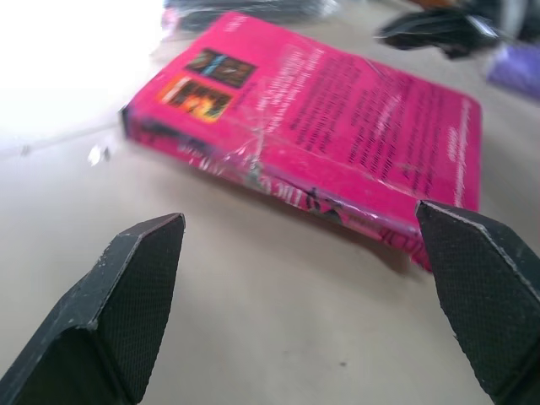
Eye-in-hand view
Q1. Depth of the spot at pixel (256, 87) from the viewer? Use m.
A1. 0.220 m

Q2. Depth reading at the spot at pixel (294, 241)? Use m.
A2. 0.199 m

Q3. Which one's nearer, the spot at pixel (386, 218) or the spot at pixel (455, 251)?
A3. the spot at pixel (455, 251)

Q4. Say the depth of the spot at pixel (247, 369). Use m.
A4. 0.146 m

Q5. So how far away from us is the spot at pixel (56, 139) in this picture? Use m.
A5. 0.218 m

